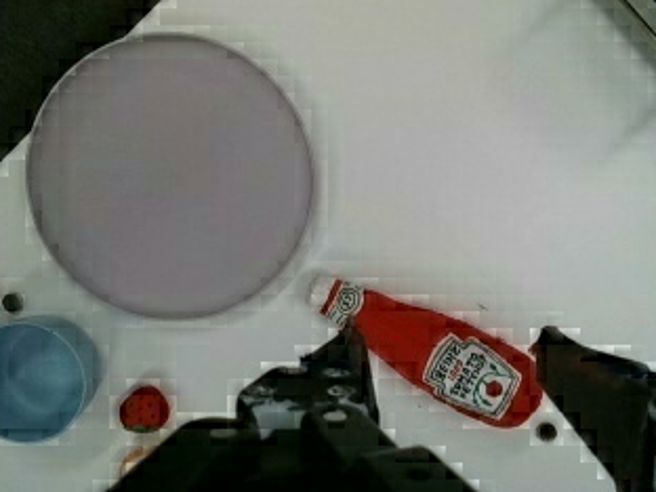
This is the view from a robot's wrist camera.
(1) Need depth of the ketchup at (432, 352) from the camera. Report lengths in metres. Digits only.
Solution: 0.546
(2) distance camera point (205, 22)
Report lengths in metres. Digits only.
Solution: 0.571
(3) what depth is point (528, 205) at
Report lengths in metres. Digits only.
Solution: 0.577
